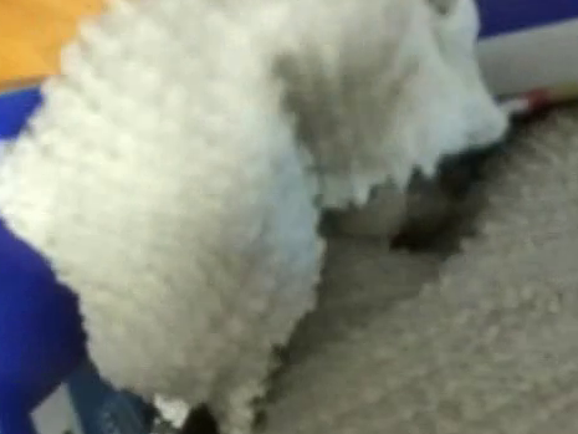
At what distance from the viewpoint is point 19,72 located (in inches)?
14.27

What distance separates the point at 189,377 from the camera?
0.14 m

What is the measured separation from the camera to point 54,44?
356 mm

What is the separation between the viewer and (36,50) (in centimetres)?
35.9

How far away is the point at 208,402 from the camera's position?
141 millimetres
